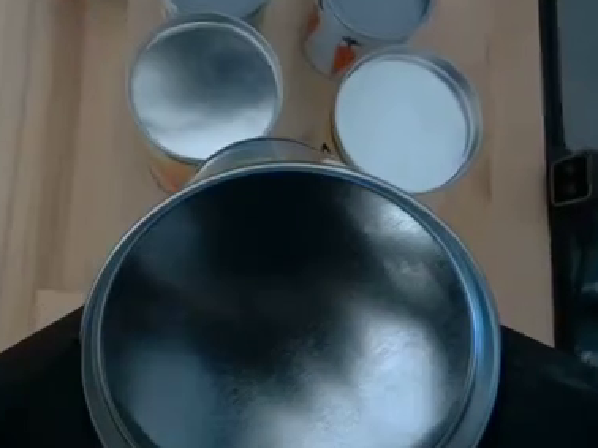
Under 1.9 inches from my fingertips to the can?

yes

